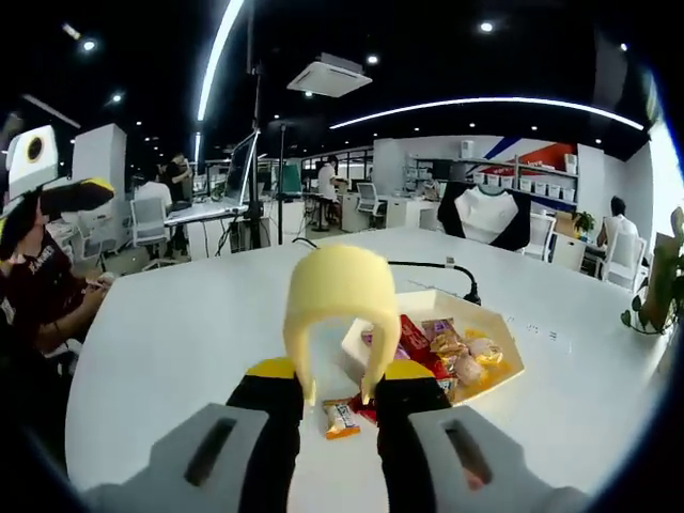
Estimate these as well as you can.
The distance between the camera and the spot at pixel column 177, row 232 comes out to 2.3 metres.
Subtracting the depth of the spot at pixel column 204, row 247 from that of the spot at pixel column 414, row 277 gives -1.3 metres.
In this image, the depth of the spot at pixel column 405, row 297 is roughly 0.3 metres.
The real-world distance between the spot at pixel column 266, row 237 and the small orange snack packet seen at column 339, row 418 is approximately 2.1 metres.
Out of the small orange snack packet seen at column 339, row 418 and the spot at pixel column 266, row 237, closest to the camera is the small orange snack packet seen at column 339, row 418.
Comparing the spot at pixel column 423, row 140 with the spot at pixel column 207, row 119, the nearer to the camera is the spot at pixel column 207, row 119.
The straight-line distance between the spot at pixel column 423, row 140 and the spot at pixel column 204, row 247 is 5.4 metres.
